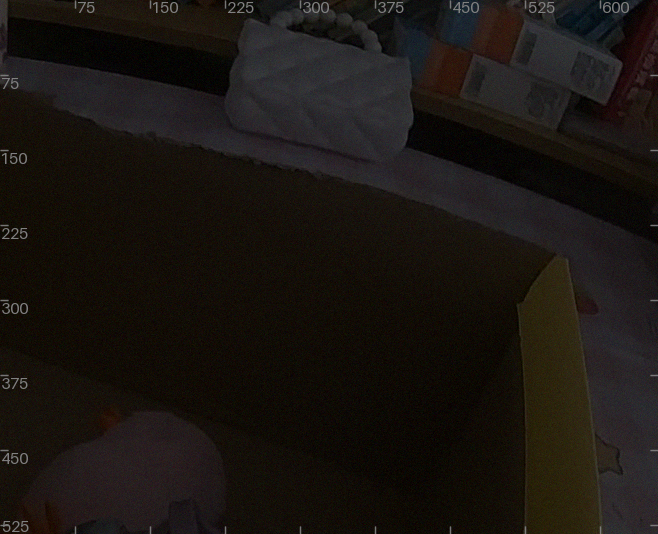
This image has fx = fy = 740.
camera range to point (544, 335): 202 mm
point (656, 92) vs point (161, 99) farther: Point (656, 92)
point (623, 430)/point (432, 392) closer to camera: Point (432, 392)
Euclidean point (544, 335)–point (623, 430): 202 mm
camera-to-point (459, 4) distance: 553 mm
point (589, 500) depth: 146 mm
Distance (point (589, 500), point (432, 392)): 103 mm
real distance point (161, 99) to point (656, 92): 434 mm
